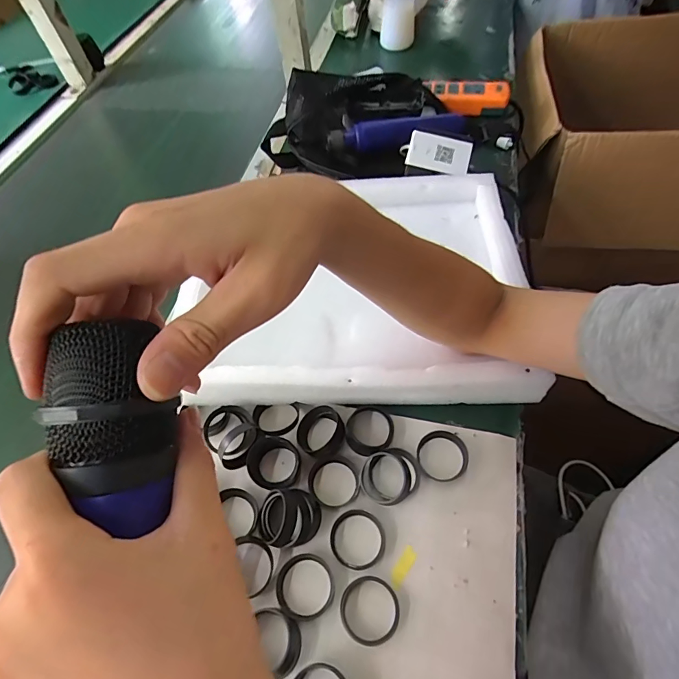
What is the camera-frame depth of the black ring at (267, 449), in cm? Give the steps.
Edge pixels: (245, 463), (301, 463)
True span across the view ~ 4.9 cm
Span in pixels = 301 - 245 = 56 px
Focal length ~ 420 px
Distance from the camera = focal length * true span / span in pixels = 420 * 4.9 / 56 = 36.8 cm
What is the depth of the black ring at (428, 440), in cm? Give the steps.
Edge pixels: (416, 456), (468, 456)
True span across the view ~ 4.7 cm
Span in pixels = 468 - 416 = 52 px
Distance from the camera = focal length * true span / span in pixels = 420 * 4.7 / 52 = 38.0 cm
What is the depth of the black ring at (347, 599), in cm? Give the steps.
Edge pixels: (369, 575), (369, 646)
True span across the view ~ 5.3 cm
Span in pixels = 646 - 575 = 71 px
Distance from the camera = focal length * true span / span in pixels = 420 * 5.3 / 71 = 31.4 cm
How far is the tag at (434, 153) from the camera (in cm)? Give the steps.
Edge pixels: (407, 147), (470, 160)
True span across the view ~ 8.3 cm
Span in pixels = sqrt((470 - 407)**2 + (160 - 147)**2) = 64 px
Distance from the camera = focal length * true span / span in pixels = 420 * 8.3 / 64 = 54.5 cm
